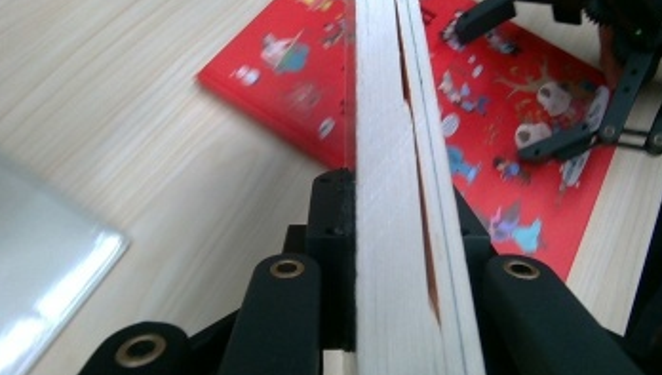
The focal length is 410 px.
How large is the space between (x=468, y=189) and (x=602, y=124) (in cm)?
7.7

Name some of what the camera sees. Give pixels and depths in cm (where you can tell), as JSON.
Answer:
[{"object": "red book", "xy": [470, 109], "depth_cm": 26.1}, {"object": "white book", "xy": [396, 183]}]

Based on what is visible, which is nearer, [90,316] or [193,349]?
[193,349]

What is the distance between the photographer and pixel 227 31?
0.279 meters

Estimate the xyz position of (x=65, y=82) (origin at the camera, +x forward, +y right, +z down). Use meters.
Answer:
(0.253, -0.162, -0.064)

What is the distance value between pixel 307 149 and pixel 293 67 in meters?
0.057

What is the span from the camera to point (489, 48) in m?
0.281

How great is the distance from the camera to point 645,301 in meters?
0.294

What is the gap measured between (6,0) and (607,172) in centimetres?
41.1

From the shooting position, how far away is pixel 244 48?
262 mm

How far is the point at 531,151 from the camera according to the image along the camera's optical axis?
232 millimetres

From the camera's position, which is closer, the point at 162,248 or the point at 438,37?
the point at 162,248

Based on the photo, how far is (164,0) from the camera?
284 mm

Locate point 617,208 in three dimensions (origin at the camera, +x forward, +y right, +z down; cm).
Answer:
(25.7, 18.3, 1.3)

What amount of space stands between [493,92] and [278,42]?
0.145 m

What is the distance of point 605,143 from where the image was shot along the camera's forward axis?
21.5cm

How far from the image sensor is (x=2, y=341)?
20.1cm

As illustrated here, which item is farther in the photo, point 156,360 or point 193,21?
point 193,21
